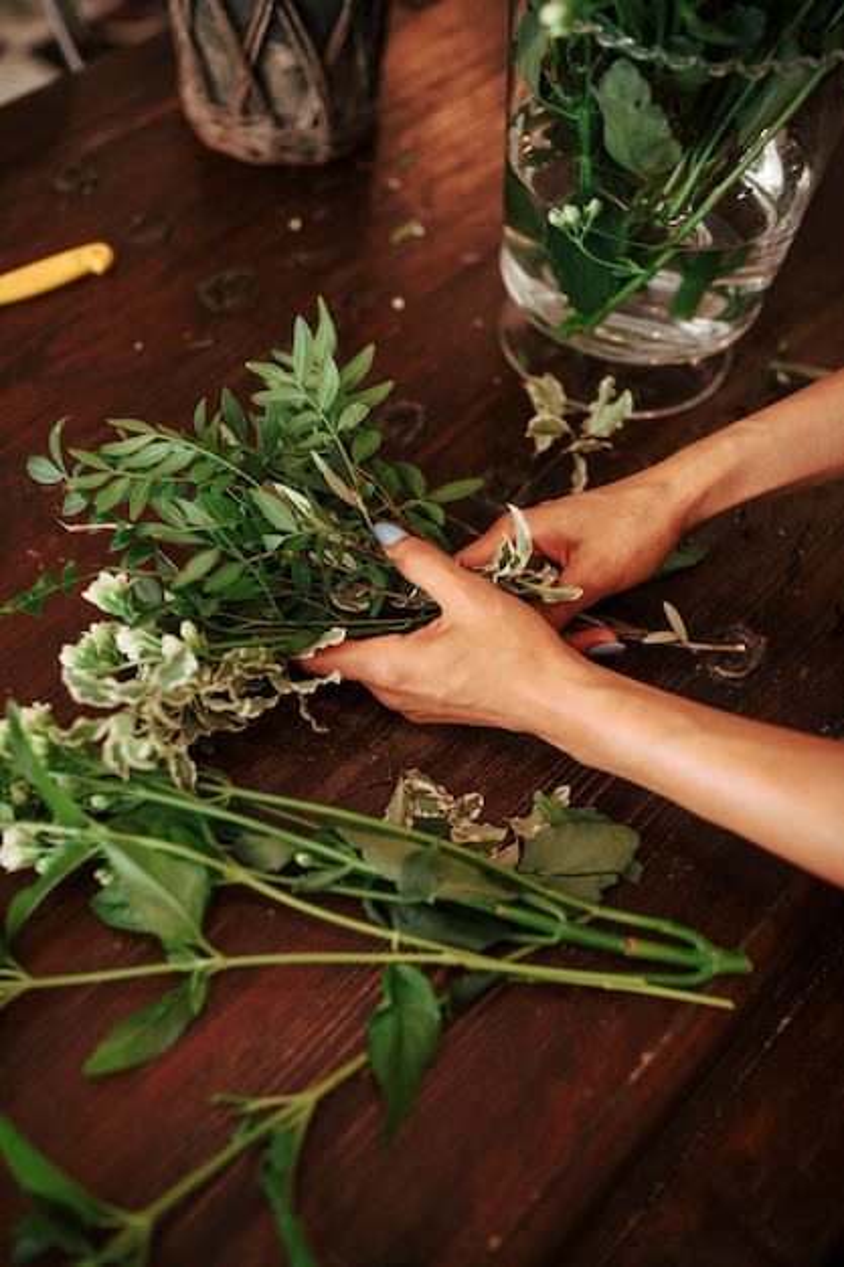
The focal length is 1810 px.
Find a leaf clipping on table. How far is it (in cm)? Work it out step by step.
Location: (403, 1039)
Edges: (391, 1138), (409, 964)
Size in the image = √((409 − 391)² + (1138 − 964)²) = 175 px
Physical size ≈ 8.0 cm
Depth = focal length × physical size / size in the image = 1810 × 8.0 / 175 = 82.7 cm
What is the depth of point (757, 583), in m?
1.05
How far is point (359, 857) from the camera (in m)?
0.89
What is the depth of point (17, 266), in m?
1.19
